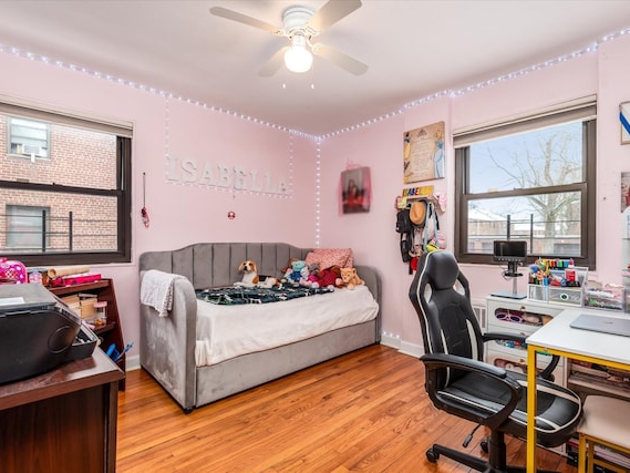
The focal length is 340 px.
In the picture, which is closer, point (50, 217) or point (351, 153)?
point (50, 217)

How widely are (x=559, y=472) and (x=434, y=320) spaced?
3.29 ft

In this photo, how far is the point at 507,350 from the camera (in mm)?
2086

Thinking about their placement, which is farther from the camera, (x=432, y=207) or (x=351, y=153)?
(x=351, y=153)

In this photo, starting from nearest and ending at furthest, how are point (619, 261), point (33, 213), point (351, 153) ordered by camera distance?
point (619, 261) → point (33, 213) → point (351, 153)

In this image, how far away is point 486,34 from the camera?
2234 millimetres

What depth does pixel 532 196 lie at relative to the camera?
2.81 m

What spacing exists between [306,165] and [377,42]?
216cm

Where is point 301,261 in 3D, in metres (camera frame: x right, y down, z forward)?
(-0.15, 0.29, 3.84)

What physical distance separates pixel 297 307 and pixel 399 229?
1.31 metres

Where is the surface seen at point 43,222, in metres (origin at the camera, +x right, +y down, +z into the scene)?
(-2.18, -0.12, 2.70)

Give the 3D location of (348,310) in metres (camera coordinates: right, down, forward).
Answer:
(0.32, 0.72, 3.26)

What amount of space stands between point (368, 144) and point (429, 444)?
9.83ft

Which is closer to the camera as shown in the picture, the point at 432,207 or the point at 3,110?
the point at 3,110

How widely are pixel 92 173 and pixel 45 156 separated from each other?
12.9 inches

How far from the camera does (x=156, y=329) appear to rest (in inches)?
102

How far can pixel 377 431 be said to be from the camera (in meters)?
2.04

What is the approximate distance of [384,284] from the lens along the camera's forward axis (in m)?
3.71

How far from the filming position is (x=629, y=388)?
1700 millimetres

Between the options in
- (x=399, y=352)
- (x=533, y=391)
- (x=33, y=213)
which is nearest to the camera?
(x=533, y=391)

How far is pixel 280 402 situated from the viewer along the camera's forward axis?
2374mm

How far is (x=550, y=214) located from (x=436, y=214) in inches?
35.0

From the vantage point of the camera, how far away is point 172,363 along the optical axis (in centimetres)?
233
